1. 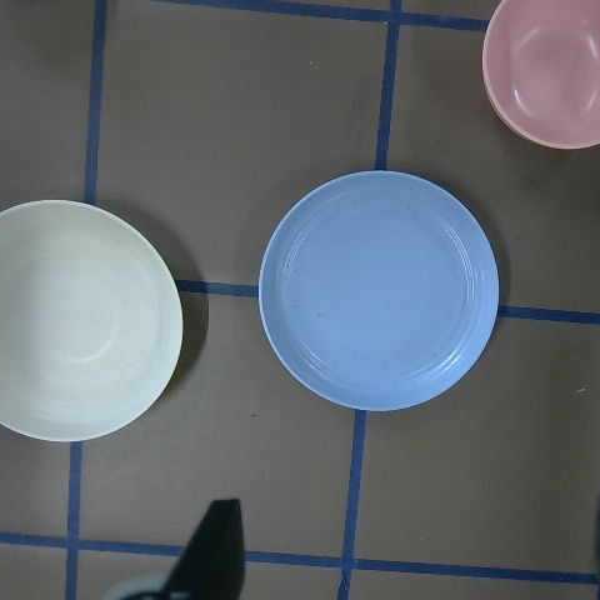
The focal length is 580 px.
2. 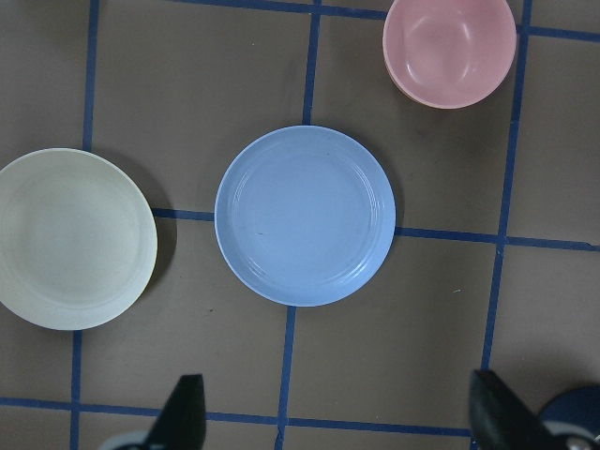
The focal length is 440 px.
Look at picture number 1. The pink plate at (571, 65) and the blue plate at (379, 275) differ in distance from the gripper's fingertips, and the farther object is the pink plate.
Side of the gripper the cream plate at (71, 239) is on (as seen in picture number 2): left
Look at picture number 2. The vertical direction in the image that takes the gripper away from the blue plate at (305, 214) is down.
